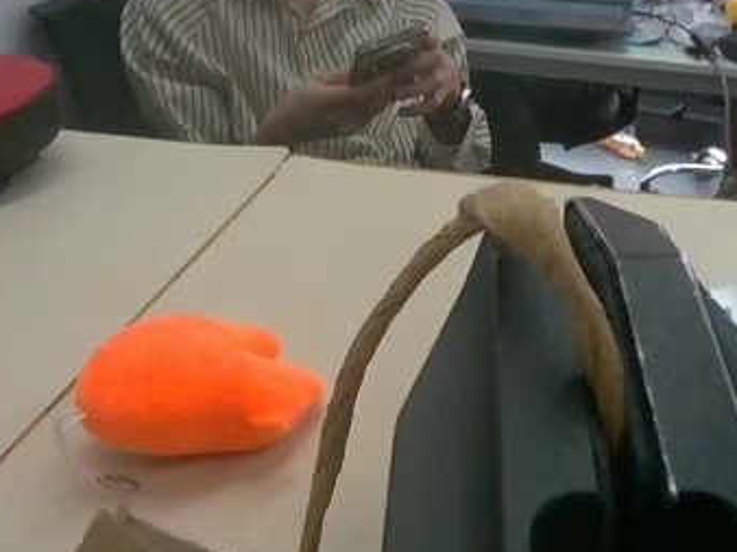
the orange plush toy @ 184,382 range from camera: 392 mm.
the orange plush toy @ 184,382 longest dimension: 113 mm.
